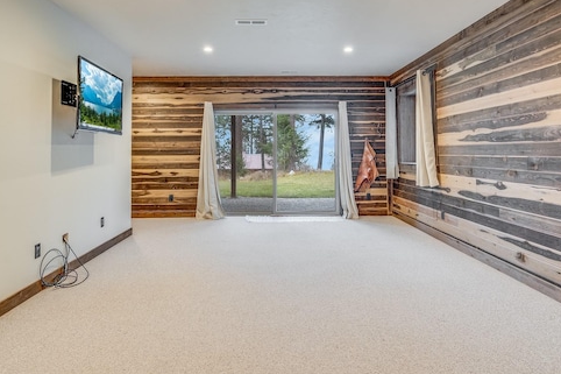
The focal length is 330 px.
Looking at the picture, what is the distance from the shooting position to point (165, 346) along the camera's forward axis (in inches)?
75.5

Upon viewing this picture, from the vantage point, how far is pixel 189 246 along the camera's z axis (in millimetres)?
4056

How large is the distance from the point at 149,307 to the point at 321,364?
1.37 meters

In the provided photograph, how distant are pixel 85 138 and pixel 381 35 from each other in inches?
136

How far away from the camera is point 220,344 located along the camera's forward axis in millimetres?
1943

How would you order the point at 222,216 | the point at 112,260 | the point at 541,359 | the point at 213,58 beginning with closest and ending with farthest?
the point at 541,359 < the point at 112,260 < the point at 213,58 < the point at 222,216

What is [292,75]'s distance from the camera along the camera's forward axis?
18.7 feet

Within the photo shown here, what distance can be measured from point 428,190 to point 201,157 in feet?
12.1

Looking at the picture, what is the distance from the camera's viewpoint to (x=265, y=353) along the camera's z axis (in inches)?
72.9

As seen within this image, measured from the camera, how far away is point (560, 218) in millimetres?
2528

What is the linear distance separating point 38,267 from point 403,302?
9.73ft

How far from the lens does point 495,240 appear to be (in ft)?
10.6

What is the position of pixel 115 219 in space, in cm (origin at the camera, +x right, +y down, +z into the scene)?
(-210, 41, 415)

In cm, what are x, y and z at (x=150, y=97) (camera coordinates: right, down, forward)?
(-231, -159, 578)

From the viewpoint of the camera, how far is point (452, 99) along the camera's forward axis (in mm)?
3958

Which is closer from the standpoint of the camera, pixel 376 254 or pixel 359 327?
pixel 359 327

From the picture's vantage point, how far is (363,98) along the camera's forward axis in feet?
19.3

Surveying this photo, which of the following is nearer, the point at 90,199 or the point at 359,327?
the point at 359,327

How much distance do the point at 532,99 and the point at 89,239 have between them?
14.5 ft

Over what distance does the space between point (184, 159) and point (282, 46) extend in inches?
109

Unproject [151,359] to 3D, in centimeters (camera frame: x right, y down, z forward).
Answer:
(-71, 94, 179)

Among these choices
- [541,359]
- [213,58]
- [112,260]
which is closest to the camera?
[541,359]

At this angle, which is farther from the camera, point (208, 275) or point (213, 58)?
point (213, 58)
